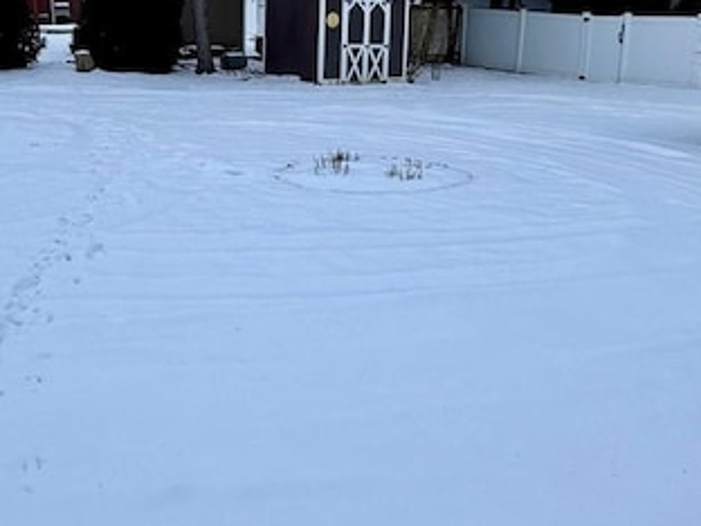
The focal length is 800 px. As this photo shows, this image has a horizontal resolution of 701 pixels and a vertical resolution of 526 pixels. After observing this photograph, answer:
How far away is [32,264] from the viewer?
4.25 meters

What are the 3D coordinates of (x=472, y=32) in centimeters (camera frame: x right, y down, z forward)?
(310, -590, 2035)

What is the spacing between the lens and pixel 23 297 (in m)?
3.80

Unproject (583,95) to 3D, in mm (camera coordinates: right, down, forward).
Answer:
(4036, -2947, 14095)

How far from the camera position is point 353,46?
15.4 meters

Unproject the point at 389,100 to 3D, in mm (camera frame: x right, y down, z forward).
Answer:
(623, -2662, 12926)

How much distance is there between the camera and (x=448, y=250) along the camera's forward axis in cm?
478

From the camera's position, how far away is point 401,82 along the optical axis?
1592 cm

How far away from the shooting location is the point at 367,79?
15.7 m

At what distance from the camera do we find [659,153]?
822 cm

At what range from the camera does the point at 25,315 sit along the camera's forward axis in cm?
359

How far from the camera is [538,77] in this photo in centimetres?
1783
